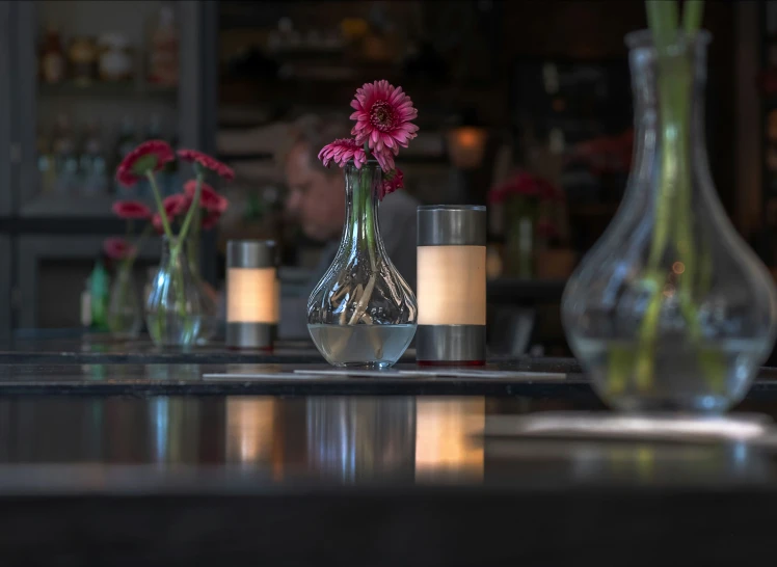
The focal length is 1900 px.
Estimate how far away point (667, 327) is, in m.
1.377
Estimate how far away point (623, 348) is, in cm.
138.7
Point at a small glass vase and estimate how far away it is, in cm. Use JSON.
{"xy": [362, 288], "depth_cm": 176.6}
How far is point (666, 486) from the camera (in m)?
1.257
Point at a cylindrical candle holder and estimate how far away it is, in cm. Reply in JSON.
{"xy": [451, 284], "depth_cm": 181.0}
